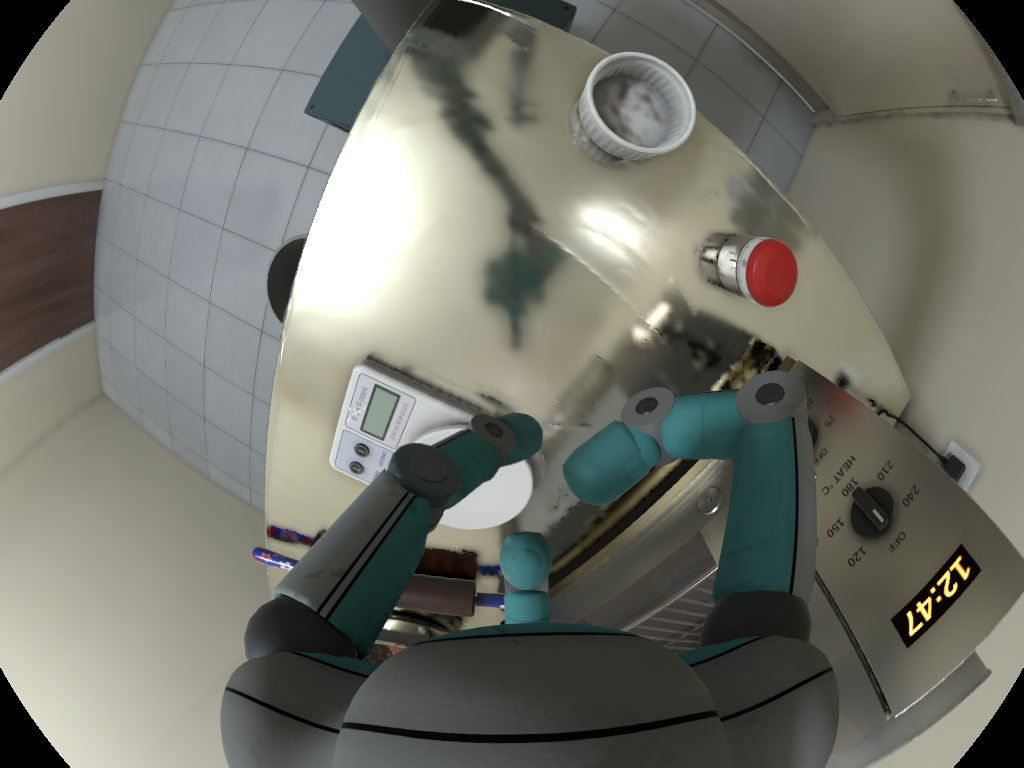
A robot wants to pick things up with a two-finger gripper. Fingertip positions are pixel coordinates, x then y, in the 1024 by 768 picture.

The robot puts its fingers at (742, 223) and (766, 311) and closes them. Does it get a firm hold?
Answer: Yes

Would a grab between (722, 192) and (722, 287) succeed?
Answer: No

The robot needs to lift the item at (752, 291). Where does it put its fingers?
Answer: [[747, 311], [762, 227]]

